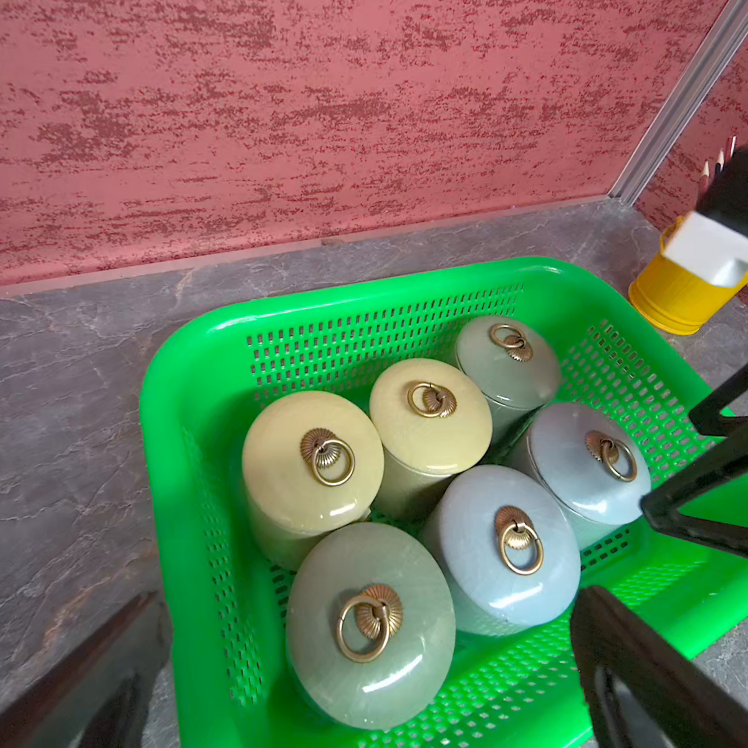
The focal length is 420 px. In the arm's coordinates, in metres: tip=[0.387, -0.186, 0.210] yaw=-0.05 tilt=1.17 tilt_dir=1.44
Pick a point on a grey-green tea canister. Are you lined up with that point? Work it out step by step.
Grey-green tea canister: at (370, 623)
Going straight down, the gripper lands at: (325, 671)
Offset right in the picture ≈ 0.018 m
Offset up in the picture ≈ 0.016 m
Picture right, in the arm's axes = (cos(yaw), sin(yaw)) = (cos(-0.05), sin(-0.05)) = (0.999, -0.050)
Picture up, in the arm's axes = (-sin(yaw), cos(yaw)) = (0.050, 0.999)
Move = offset right * picture right + offset up * picture up = 0.018 * (0.999, -0.050) + 0.016 * (0.050, 0.999) = (0.019, 0.015) m
New position = tip + move = (0.387, -0.186) + (0.019, 0.015) = (0.406, -0.171) m
Distance to move = sqrt(0.019^2 + 0.015^2) = 0.024 m
Lined up (within 0.02 m)? 0.024 >= 0.02, so no
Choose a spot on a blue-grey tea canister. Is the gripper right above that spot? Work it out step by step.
Blue-grey tea canister: at (584, 459)
Going straight down, the gripper lands at: (325, 671)
Offset right in the picture ≈ 0.158 m
Offset up in the picture ≈ 0.106 m
Picture right, in the arm's axes = (cos(yaw), sin(yaw)) = (cos(-0.05), sin(-0.05)) = (0.999, -0.050)
Picture up, in the arm's axes = (-sin(yaw), cos(yaw)) = (0.050, 0.999)
Move = offset right * picture right + offset up * picture up = 0.158 * (0.999, -0.050) + 0.106 * (0.050, 0.999) = (0.163, 0.098) m
New position = tip + move = (0.387, -0.186) + (0.163, 0.098) = (0.550, -0.088) m
Distance to move = sqrt(0.163^2 + 0.098^2) = 0.190 m
Lined up (within 0.02 m)? 0.190 >= 0.02, so no
